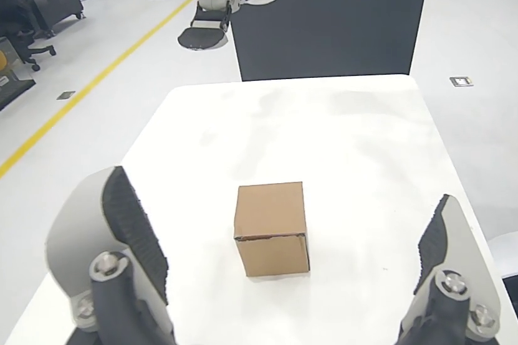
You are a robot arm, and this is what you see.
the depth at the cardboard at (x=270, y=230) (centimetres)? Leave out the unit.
32
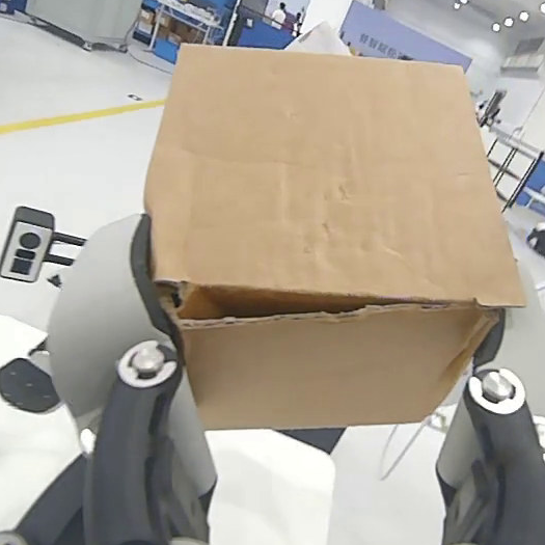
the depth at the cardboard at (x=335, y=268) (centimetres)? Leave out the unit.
10
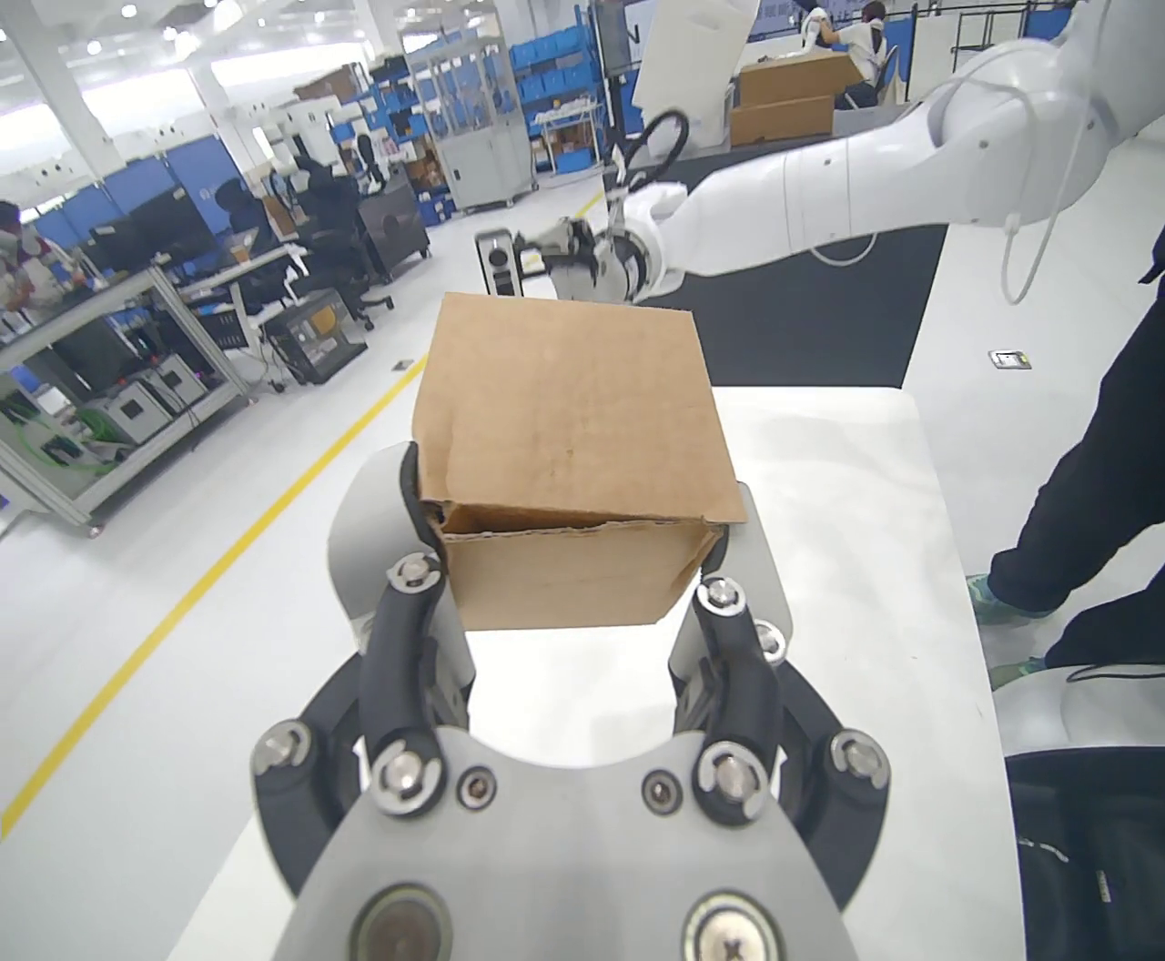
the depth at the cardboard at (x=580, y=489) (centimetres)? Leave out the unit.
10
